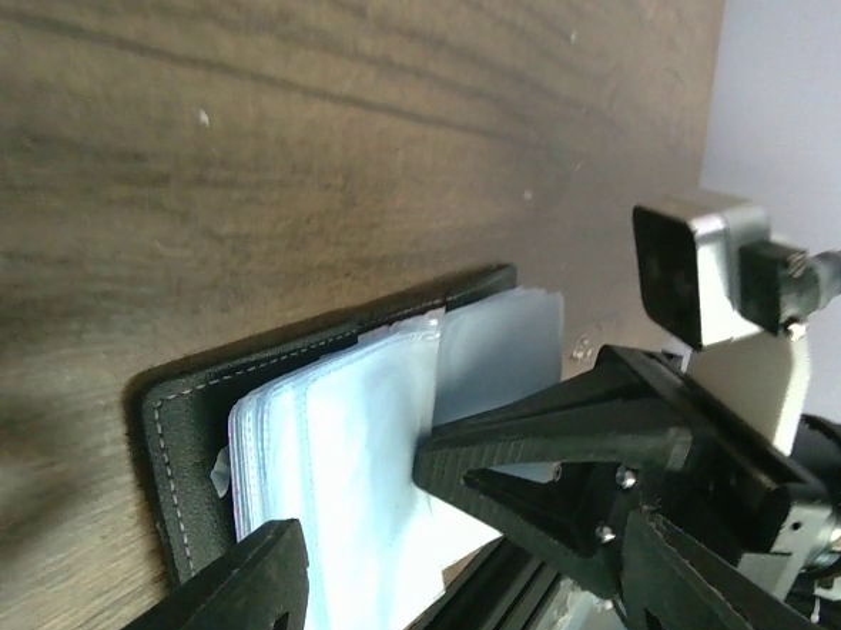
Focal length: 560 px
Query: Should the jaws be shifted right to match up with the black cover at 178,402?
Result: Nope
